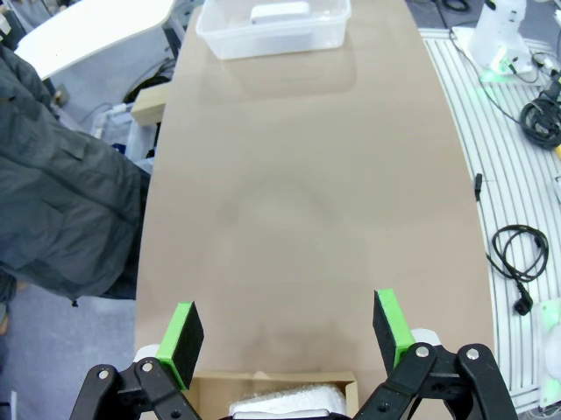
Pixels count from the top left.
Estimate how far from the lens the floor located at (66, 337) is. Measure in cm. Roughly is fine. The depth is 151 centimetres.
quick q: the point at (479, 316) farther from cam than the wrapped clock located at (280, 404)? Yep.
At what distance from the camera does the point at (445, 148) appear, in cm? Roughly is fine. It's about 52 centimetres away.
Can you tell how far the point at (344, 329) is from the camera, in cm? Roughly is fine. Close to 45 centimetres.
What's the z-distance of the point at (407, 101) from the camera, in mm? Approximately 562 millimetres.
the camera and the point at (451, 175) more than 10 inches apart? Yep.
